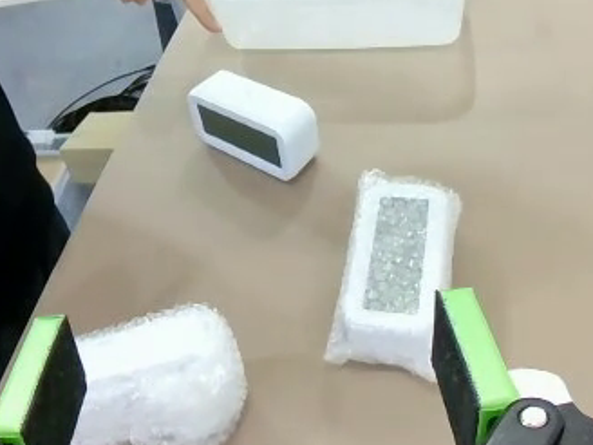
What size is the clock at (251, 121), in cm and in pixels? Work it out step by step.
Actual size ≈ 14.0 cm
Edge pixels: (190, 93), (317, 151)
Apparent size = √((317 − 190)² + (151 − 93)²) = 140 px
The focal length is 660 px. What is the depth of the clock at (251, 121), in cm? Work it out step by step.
Depth = focal length × actual size ÷ apparent size = 660 × 14.0 ÷ 140 = 66.0 cm
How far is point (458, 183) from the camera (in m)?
0.598
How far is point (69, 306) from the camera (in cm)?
58.3
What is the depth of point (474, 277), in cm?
51.9
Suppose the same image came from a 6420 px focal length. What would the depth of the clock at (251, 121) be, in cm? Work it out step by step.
Depth = focal length × actual size ÷ apparent size = 6420 × 14.0 ÷ 140 = 642.0 cm
